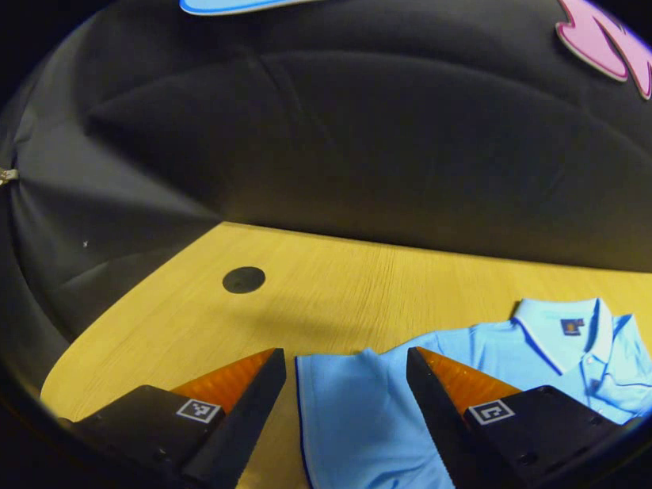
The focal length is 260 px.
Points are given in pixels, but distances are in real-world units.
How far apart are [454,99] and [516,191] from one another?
5.12 inches

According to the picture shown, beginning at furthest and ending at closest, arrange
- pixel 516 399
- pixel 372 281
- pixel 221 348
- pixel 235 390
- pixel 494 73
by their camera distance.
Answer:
pixel 372 281 → pixel 221 348 → pixel 494 73 → pixel 235 390 → pixel 516 399

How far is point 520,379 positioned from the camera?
0.482 ft

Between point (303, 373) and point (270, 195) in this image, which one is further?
point (270, 195)

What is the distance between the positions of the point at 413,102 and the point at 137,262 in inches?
18.97

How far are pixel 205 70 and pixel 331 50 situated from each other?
135 mm

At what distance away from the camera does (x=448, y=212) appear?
262 millimetres

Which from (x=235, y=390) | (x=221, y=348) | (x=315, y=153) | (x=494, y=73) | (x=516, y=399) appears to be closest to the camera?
(x=516, y=399)

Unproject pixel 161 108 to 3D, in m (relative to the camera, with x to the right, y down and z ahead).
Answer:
(-0.209, -0.182, 0.219)

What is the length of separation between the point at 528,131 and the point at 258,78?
261 mm

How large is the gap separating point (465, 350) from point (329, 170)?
0.817ft

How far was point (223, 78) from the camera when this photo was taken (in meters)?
0.190

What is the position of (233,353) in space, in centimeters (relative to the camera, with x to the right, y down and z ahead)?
(-8.8, 11.3, 20.6)

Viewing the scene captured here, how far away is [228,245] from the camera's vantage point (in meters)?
0.349

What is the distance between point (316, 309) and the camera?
0.257 metres

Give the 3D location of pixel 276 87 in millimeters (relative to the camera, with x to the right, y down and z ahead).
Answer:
(-52, -165, 195)

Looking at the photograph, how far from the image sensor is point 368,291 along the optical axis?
0.912ft

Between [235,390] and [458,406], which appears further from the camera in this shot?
[235,390]

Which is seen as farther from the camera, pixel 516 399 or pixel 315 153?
pixel 315 153

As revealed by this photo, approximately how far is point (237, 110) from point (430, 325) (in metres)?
0.320

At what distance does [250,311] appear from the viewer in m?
0.254

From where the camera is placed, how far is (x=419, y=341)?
213mm

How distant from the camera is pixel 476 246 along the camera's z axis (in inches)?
11.61
